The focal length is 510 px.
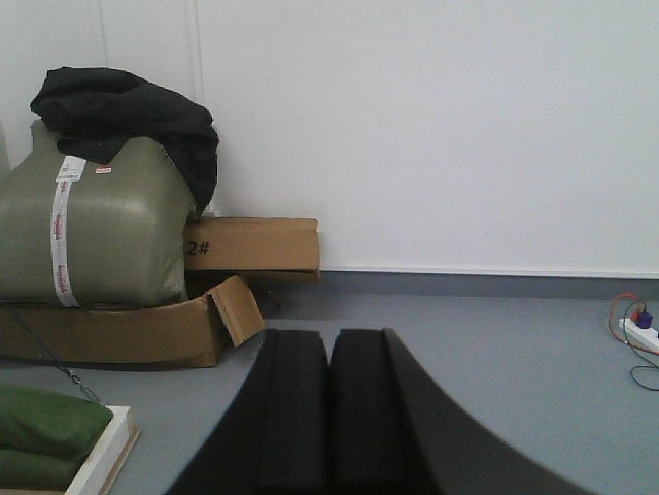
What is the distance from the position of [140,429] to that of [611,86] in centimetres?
186.2

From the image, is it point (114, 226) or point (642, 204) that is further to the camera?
point (642, 204)

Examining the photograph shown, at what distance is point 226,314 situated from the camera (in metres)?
1.592

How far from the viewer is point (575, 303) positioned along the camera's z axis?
204.4 centimetres

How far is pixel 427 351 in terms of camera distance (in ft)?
5.647

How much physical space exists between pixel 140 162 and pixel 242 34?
0.583 m

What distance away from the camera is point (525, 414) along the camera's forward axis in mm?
1434

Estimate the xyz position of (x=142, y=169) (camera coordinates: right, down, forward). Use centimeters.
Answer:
(-58.2, -19.3, 160.1)

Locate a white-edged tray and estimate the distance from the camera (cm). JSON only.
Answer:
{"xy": [99, 449], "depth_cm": 118.5}

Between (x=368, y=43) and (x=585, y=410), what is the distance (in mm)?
1343

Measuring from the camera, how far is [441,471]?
69 millimetres

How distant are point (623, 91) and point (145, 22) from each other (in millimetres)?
1688

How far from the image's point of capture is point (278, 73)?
1834 millimetres

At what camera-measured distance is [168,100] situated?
5.503 ft

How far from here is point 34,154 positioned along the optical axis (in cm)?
164.9

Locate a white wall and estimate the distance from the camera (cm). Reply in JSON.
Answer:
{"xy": [431, 134], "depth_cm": 188.3}

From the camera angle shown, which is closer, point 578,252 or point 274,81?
point 274,81

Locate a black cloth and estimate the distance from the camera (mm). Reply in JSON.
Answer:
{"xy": [125, 108], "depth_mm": 1610}

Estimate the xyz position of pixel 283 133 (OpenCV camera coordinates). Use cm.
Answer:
(-17.0, -36.6, 190.8)
